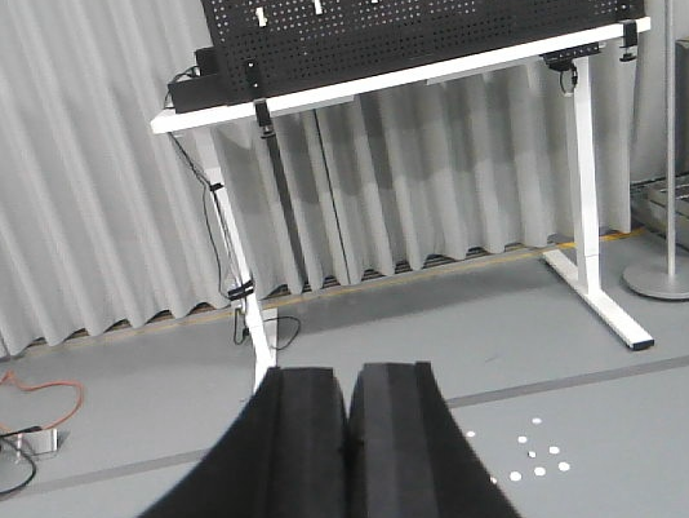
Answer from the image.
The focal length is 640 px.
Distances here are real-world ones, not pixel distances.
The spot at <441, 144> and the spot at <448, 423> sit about 2.18 m from each other.
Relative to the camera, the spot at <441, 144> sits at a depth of 2.22 m.
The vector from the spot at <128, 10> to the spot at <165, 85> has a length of 0.25 m.
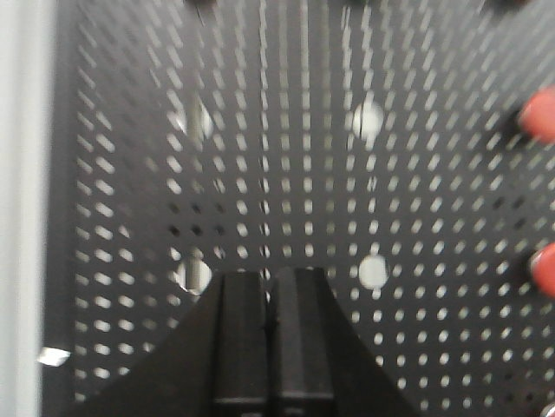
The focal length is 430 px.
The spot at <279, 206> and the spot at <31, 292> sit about 0.19 m from each other.
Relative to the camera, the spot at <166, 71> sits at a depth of 0.32 m.
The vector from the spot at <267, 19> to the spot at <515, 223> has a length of 0.23 m.
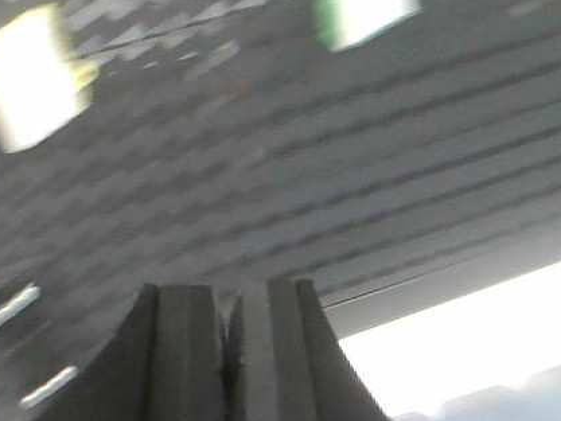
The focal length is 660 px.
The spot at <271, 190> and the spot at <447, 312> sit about 0.12 m from each other.
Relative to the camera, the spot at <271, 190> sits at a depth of 0.29 m.
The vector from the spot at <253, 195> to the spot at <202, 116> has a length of 0.04 m.
